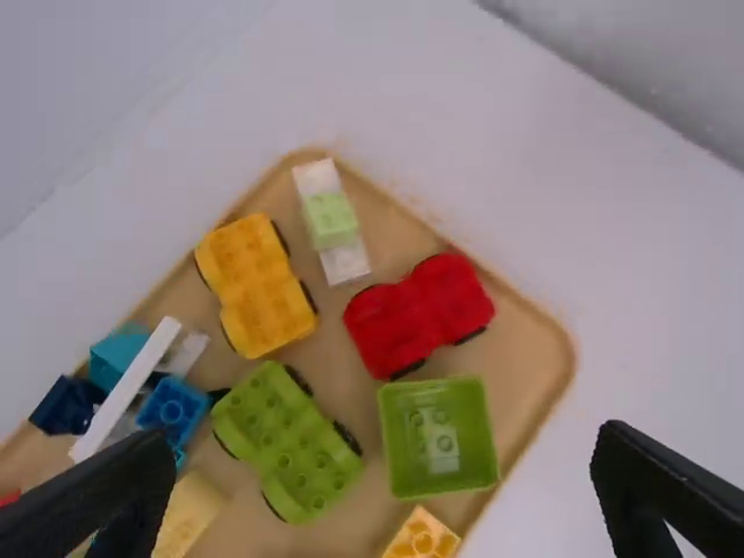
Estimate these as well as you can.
Input: Where does the green hollow block at (438, 437) sit, left or right, with respect to the gripper?
Output: Right.
Input: Which way should I jog the tool to line it up with the orange-yellow block at (421, 538), left or right?
Output: Right.
Input: To get the orange-yellow block at (421, 538) straight ahead of the gripper, up or down in its camera view?
Output: Down.
Input: How far is the orange-yellow block at (421, 538) in front of your fingers, counting only the direction they point?
Output: 10.6 centimeters.
